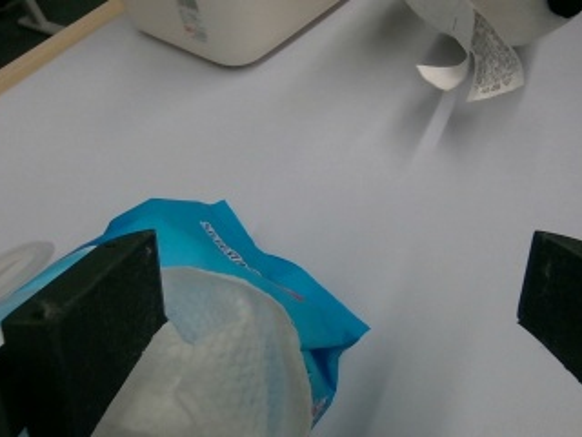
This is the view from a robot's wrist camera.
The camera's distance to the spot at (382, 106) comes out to 12 inches.
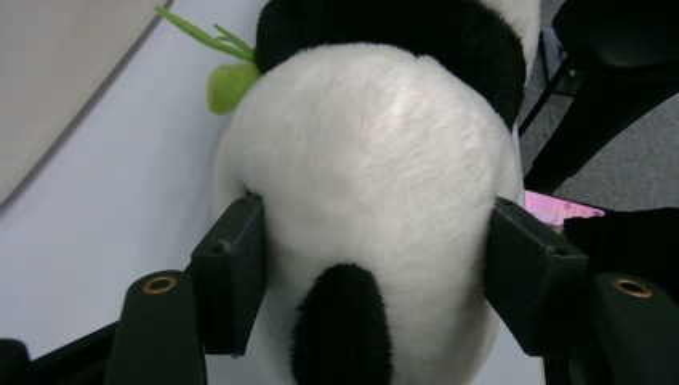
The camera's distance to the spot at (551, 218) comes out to 18 inches.
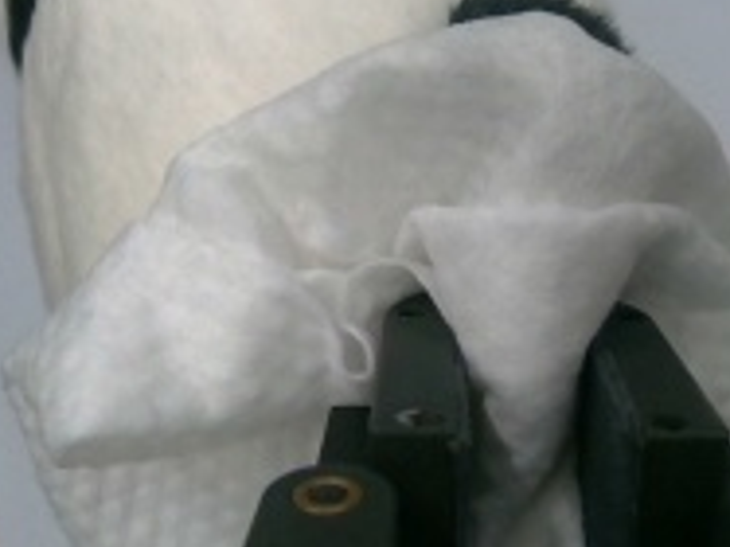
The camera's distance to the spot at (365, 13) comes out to 6 inches.
